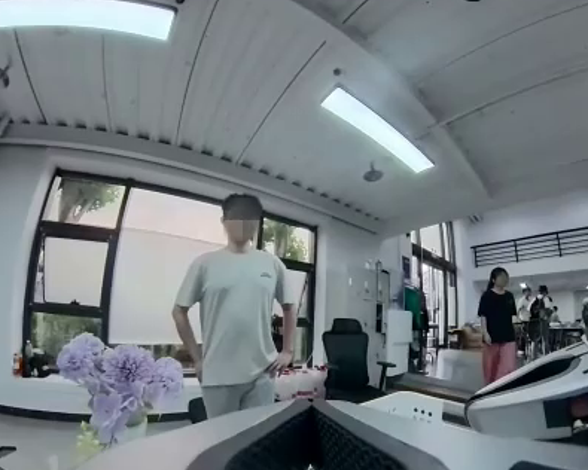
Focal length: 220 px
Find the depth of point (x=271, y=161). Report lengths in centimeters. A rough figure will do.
Approx. 270cm
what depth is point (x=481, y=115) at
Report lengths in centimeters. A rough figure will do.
Approx. 164cm
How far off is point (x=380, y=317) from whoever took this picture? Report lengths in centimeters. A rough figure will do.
Approx. 288cm
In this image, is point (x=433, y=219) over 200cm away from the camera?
Yes
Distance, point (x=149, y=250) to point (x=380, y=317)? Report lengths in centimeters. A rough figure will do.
Approx. 309cm
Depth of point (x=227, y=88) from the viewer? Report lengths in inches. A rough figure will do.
Approx. 71in
